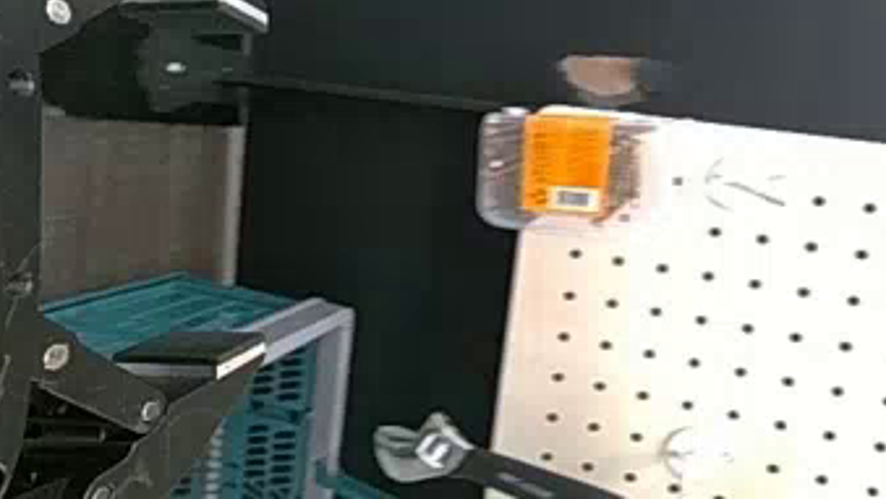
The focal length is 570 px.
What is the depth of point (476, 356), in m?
0.434
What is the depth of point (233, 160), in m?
0.492
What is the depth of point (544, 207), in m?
0.293
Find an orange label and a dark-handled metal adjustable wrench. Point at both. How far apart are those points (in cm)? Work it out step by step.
Orange label: at (565, 163), depth ≈ 28.9 cm
Dark-handled metal adjustable wrench: at (435, 450), depth ≈ 31.5 cm
Offset in the image plane ≈ 17.5 cm
Depth offset = 31.5 - 28.9 = 2.6 cm
Distance = sqrt(offset in the image plane^2 + depth offset^2) = sqrt(17.5^2 + 2.6^2) = 17.7 cm
